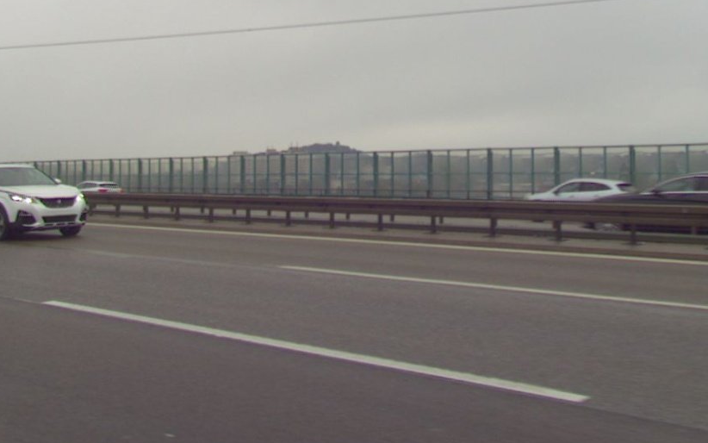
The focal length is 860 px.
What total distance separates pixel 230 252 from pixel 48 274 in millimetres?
3559

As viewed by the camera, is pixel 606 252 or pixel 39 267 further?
pixel 606 252

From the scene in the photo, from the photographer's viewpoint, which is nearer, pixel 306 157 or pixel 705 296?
pixel 705 296

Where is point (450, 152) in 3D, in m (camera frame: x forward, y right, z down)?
(40.24, 4.54, -3.18)

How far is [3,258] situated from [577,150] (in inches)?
1073

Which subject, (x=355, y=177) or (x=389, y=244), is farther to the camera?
(x=355, y=177)

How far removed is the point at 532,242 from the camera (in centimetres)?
1440

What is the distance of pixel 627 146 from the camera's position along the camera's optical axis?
1372 inches

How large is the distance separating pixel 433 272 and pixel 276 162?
1483 inches

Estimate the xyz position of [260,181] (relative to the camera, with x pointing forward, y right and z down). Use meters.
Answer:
(48.62, -5.32, -2.23)

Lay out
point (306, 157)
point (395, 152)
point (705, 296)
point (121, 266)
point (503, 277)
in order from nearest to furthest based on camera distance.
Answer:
point (705, 296) → point (503, 277) → point (121, 266) → point (395, 152) → point (306, 157)

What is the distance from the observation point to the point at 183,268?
38.5 ft

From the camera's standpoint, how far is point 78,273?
11.4m

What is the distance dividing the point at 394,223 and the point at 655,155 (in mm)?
19713

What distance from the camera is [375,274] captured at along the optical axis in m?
10.9

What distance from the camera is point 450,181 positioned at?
4047cm

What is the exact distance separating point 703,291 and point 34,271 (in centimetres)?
849

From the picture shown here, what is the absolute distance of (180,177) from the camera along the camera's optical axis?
53345 millimetres

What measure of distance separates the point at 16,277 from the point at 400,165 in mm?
32115

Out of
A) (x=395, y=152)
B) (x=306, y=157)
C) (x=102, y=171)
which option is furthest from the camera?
(x=102, y=171)

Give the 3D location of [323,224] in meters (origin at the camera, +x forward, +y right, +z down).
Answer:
(19.12, -0.69, 0.06)

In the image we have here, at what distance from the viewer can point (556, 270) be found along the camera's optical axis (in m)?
11.1

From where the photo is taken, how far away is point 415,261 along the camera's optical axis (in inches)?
488
